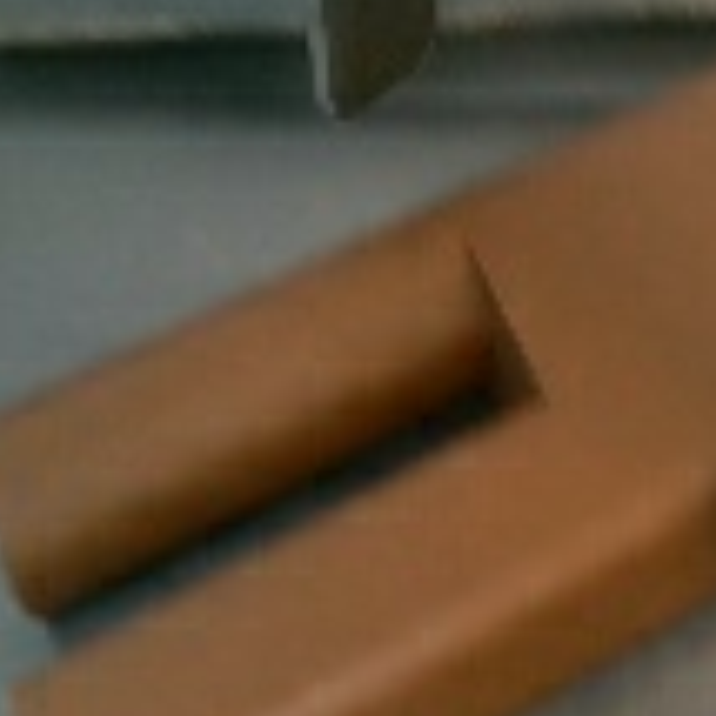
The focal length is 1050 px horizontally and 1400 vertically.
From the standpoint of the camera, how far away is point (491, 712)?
13.7cm

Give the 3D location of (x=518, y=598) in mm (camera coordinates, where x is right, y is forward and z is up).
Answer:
(20, 130, -23)

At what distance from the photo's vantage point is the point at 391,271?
0.161m

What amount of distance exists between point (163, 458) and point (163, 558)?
0.78 inches

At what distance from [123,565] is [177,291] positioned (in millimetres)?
51

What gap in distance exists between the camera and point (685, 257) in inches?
6.04

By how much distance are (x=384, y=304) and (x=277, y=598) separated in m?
0.041

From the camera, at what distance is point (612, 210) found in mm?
160

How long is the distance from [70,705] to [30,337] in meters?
0.079

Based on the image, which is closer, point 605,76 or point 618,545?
point 618,545

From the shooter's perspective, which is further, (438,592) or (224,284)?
(224,284)

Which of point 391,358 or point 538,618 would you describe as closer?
point 538,618

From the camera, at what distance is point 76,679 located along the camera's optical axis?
0.133 m

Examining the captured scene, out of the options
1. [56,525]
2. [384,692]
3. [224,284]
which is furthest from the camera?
[224,284]

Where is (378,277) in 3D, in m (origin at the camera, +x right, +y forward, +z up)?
(0.003, 0.161, 0.009)

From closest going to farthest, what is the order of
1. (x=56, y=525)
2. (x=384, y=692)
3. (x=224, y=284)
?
(x=384, y=692) < (x=56, y=525) < (x=224, y=284)

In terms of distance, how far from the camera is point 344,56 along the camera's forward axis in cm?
17.1

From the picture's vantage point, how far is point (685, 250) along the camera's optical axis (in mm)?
154

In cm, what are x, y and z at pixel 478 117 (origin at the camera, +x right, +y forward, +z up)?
(2.5, 21.3, 3.6)

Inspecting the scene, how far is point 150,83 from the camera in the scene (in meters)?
0.231

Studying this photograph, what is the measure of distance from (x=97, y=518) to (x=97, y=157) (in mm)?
85

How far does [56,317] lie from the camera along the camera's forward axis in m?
0.200
